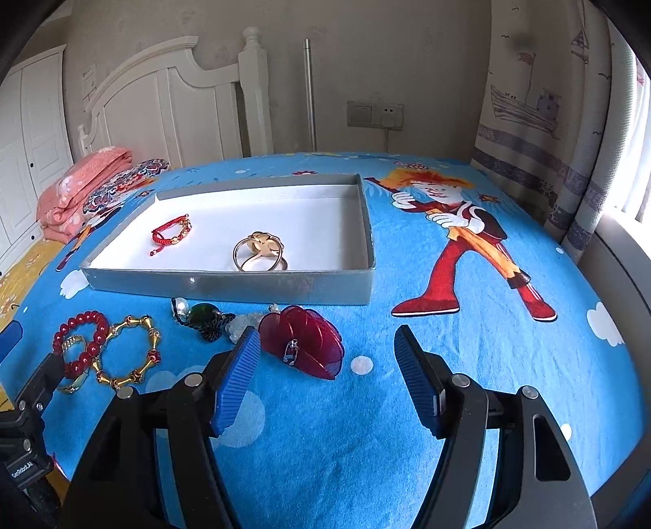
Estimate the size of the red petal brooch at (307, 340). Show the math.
Actual size ≈ 4.7 cm
Endpoints: (260, 320), (344, 357)
Size in the image = sqrt((344 - 260)^2 + (357 - 320)^2) = 92 px
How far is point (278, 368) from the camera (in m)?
0.135
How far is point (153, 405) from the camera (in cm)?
6.1
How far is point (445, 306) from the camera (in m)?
0.165
